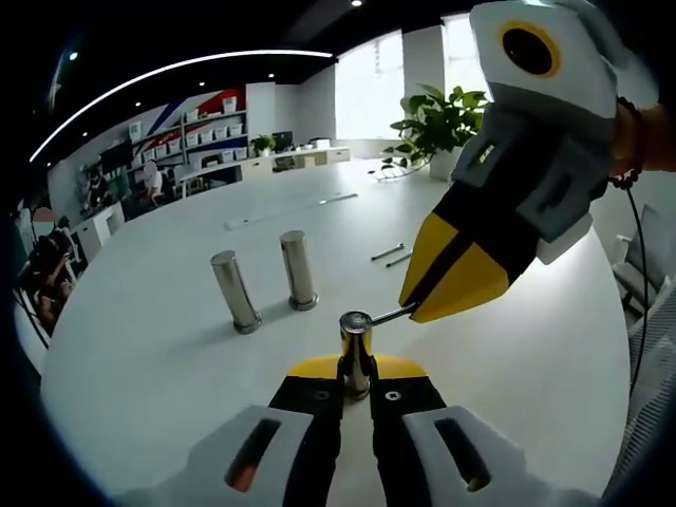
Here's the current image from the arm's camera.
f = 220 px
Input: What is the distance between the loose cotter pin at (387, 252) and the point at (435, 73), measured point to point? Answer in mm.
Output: Approx. 2912 mm.
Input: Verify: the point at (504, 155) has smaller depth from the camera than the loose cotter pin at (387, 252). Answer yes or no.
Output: Yes.
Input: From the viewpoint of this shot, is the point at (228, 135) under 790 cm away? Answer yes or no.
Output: Yes.
